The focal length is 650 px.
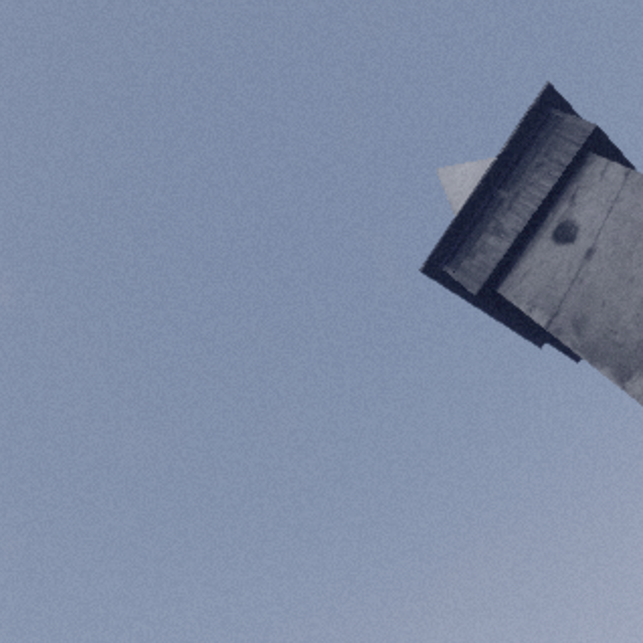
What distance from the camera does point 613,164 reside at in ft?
36.7

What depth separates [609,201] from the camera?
35.9ft

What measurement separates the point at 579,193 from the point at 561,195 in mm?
418

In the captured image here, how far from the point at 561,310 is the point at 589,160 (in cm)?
297

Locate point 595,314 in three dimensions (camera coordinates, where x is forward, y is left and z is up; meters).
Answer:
(10.26, -4.68, 0.12)

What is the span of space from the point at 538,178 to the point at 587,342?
3752 millimetres

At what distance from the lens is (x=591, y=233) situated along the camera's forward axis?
11.0 meters

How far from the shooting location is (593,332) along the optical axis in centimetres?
1014

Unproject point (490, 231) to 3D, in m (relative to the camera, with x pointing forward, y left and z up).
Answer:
(12.84, -3.54, 1.77)

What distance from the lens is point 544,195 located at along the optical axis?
474 inches

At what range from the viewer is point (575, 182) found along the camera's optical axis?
11.8 metres

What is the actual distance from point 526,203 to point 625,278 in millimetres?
2929

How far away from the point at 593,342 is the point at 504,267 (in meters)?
2.83

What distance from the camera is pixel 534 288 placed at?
11.6 metres

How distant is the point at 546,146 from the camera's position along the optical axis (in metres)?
12.5

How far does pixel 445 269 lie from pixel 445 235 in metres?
0.70

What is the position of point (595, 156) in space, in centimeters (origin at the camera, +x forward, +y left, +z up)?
(1161, -516, 300)

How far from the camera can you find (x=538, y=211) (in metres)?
12.1
